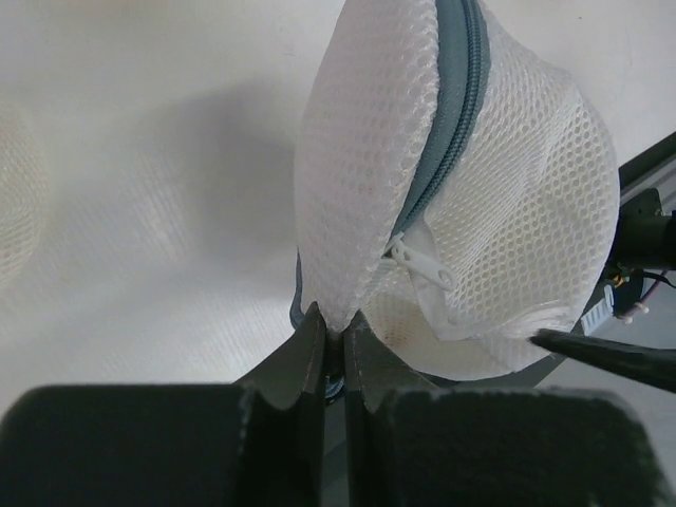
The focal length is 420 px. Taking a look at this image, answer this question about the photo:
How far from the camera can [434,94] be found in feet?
0.321

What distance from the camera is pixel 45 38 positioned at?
0.242 meters

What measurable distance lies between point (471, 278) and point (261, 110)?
8.40 inches

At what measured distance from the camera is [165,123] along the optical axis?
274 millimetres

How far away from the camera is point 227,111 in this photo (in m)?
0.292

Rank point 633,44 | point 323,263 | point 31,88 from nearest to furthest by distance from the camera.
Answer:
point 323,263, point 31,88, point 633,44

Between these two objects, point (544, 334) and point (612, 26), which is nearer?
point (544, 334)

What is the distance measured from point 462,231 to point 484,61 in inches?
2.19

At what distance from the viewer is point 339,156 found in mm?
120

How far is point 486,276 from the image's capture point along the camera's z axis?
0.164 meters

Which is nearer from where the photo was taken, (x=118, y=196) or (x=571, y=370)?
(x=118, y=196)

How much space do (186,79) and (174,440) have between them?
29.7 cm

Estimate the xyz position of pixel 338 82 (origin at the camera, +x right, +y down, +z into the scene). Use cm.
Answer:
(-0.1, -5.5, 12.7)

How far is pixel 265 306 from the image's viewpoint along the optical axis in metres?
0.314

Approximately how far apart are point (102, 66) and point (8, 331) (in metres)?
0.170

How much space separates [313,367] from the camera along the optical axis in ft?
0.284

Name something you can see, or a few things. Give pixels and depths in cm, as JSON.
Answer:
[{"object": "laundry bag", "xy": [496, 202], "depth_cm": 14.7}]

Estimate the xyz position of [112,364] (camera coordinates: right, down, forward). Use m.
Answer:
(-0.149, 0.068, 0.269)
